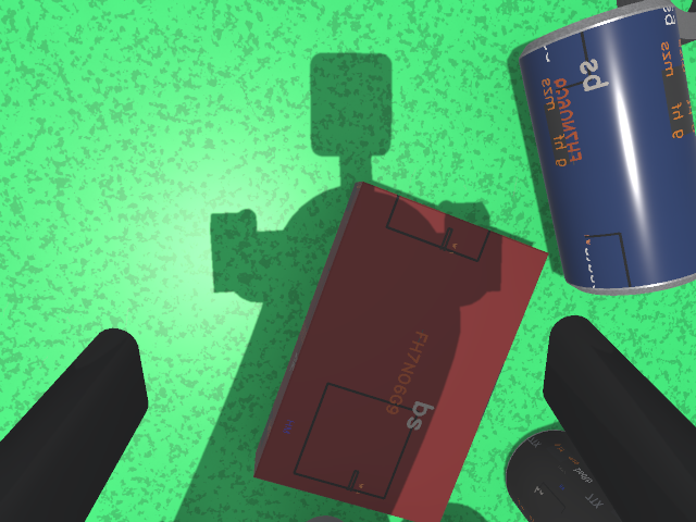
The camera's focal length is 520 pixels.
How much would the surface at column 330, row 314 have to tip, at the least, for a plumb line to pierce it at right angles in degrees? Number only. 0
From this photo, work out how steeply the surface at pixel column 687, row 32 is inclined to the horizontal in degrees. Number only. 0
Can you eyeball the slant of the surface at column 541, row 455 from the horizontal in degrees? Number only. 90
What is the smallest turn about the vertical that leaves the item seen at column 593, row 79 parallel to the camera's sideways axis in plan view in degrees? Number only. 74
